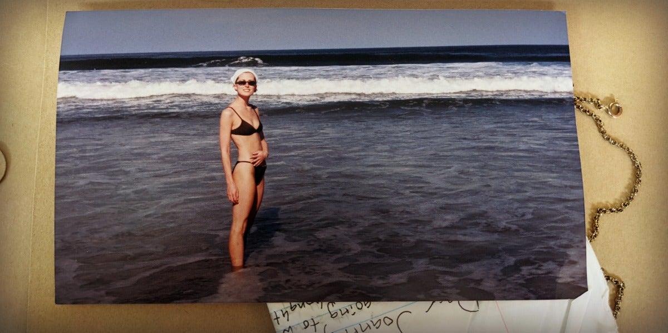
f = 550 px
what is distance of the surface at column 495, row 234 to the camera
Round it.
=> 16 cm
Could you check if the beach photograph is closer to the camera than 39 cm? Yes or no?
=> yes
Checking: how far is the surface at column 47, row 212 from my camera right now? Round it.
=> 16 cm
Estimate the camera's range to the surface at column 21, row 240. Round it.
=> 16 cm
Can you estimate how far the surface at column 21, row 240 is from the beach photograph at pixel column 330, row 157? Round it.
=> 9 cm
